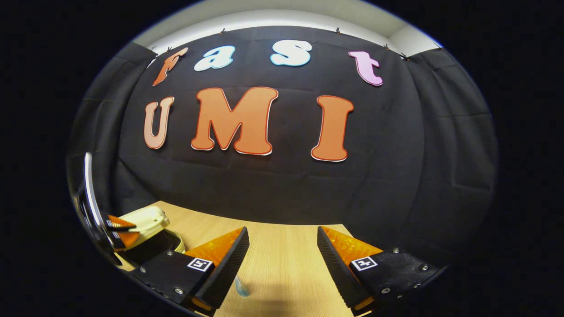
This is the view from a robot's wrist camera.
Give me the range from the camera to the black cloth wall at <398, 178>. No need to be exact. Roughly 56 centimeters.
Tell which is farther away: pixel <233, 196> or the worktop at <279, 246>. Farther: pixel <233, 196>
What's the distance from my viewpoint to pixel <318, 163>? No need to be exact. 56 centimeters from the camera.
